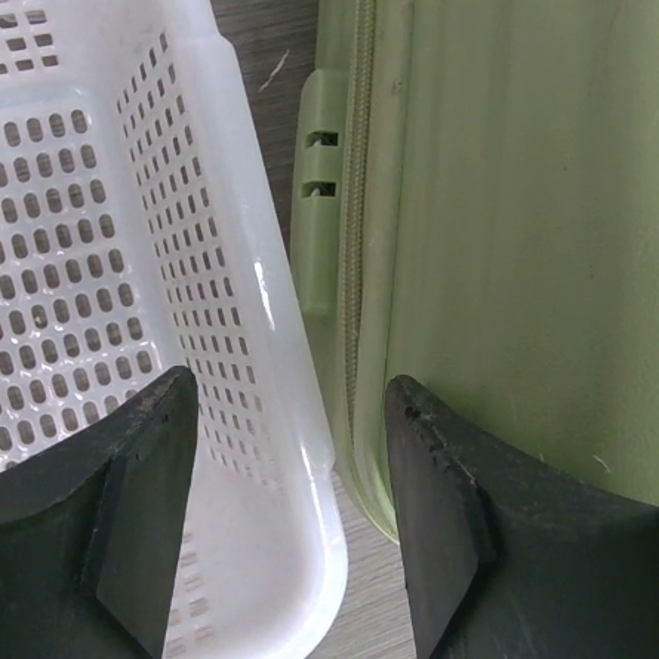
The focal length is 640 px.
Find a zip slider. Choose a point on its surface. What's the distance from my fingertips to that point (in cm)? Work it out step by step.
Where the fingertips would meet: at (291, 384), depth ≈ 14.9 cm
Zip slider: at (322, 111), depth ≈ 21.5 cm
Forward = object depth - fingertip depth = 21.5 - 14.9 = 6.6 cm
Right of the fingertips ≈ 0.9 cm
Down from the fingertips ≈ -8.4 cm
Total distance = sqrt(forward^2 + right^2 + down^2) = sqrt(6.6^2 + 0.9^2 + (-8.4)^2) = 10.7 cm
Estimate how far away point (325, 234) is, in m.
0.214
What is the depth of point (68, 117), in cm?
28.2
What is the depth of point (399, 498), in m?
0.128
